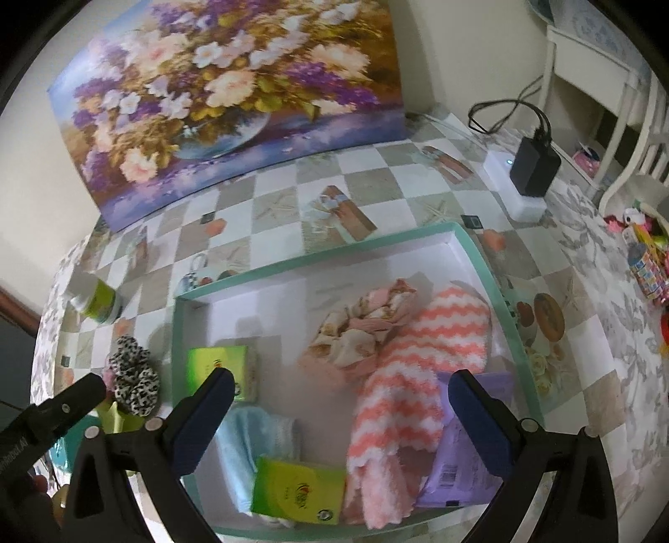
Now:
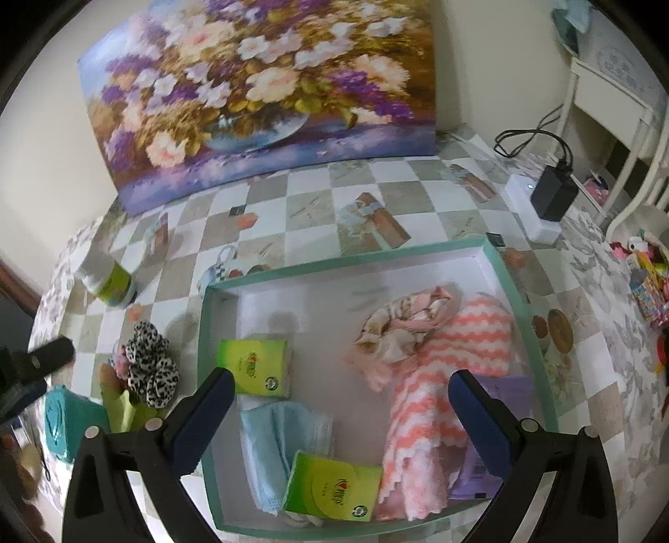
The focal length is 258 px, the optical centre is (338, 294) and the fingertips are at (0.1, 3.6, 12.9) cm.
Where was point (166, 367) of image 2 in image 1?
[147, 377]
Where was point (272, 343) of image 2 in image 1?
[235, 349]
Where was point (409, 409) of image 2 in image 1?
[362, 415]
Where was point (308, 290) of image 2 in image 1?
[271, 293]
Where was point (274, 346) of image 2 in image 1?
[236, 352]
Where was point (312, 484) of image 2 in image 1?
[274, 488]
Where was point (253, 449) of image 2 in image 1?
[224, 453]
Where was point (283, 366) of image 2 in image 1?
[245, 372]
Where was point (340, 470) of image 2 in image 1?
[301, 474]
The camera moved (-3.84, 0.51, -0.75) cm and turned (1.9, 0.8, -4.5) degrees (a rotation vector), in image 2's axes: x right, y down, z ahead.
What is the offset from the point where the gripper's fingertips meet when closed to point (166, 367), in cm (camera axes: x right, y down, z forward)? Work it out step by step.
In image 1: (147, 377)
Lens distortion: too large to triangulate
Depth by eye ≈ 20.6 cm
Right of the camera ≈ -17.1 cm
Down from the camera ≈ 7.2 cm
Offset = (right, down, depth) − fingertips = (-17.1, 7.2, 20.6) − (0.1, 3.6, 12.9) = (-17.2, 3.6, 7.7) cm
If I closed now, would that point be between the fingertips? no
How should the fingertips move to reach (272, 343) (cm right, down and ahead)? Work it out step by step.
In image 1: (235, 349)
Lens distortion: too large to triangulate
Depth by eye ≈ 20.2 cm
Right of the camera ≈ -5.4 cm
Down from the camera ≈ 4.0 cm
Offset = (right, down, depth) − fingertips = (-5.4, 4.0, 20.2) − (0.1, 3.6, 12.9) = (-5.5, 0.4, 7.3) cm
If I closed now, would that point be between the fingertips? no
